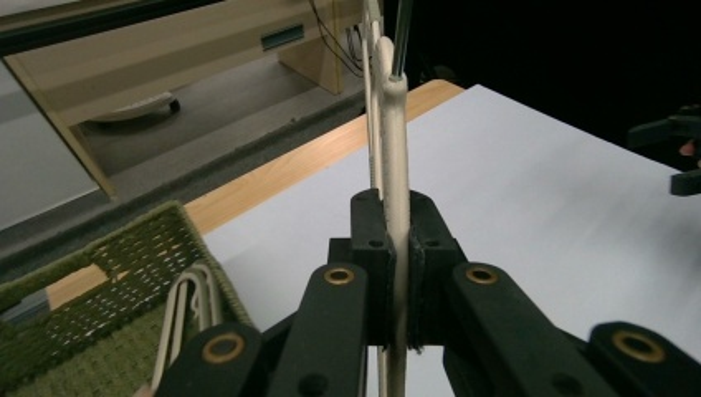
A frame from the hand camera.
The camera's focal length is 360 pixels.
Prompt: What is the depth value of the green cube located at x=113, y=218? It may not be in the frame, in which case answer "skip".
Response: skip

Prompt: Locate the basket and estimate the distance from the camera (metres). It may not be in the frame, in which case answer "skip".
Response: x=109, y=283, 0.361 metres

